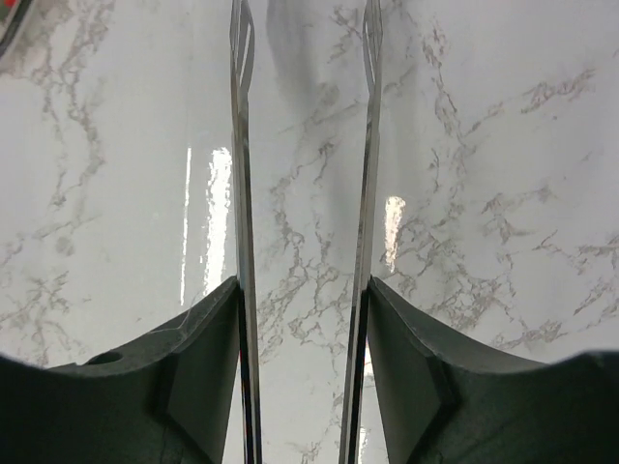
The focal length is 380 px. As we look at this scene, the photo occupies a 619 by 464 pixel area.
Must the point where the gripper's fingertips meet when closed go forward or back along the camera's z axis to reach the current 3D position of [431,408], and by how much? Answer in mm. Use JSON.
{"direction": "back", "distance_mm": 81}

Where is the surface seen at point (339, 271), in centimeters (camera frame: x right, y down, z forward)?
(2.0, 2.3, 23.0)

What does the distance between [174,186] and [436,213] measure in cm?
15.7

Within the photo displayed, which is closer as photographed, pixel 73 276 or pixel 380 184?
pixel 380 184

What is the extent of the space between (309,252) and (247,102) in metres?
0.095

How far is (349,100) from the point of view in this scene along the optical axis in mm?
211

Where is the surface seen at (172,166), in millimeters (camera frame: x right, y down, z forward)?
(-82, -40, 228)

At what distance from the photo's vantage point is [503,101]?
204 mm

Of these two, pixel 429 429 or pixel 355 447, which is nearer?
pixel 429 429

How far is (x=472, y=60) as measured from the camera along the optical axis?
202 millimetres

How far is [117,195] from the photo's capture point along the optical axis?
9.25 inches

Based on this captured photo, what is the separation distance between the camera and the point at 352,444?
248mm

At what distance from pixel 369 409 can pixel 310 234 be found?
0.402 ft

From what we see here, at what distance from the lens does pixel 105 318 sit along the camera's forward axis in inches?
9.93

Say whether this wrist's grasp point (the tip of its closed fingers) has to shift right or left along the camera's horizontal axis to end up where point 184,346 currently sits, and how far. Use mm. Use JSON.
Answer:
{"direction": "left", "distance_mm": 25}

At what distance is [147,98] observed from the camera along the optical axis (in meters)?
0.222

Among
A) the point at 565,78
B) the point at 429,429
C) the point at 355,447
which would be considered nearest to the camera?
the point at 429,429

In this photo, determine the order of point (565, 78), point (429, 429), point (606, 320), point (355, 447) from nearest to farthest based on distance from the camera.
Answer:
point (429, 429), point (565, 78), point (606, 320), point (355, 447)

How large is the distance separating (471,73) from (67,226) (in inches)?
10.25

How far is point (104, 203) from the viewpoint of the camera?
23.7 cm

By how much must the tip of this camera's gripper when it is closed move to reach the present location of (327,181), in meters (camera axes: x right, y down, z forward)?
(0.013, -0.051, 0.072)

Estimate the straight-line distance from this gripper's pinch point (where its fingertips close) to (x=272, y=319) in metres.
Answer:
0.100

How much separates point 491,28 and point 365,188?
107 mm

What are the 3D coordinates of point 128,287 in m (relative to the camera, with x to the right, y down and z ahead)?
(-0.118, 0.036, 0.246)

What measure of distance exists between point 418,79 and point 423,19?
31mm

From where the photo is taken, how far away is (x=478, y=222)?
21.7 cm

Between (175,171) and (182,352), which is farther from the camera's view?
(175,171)
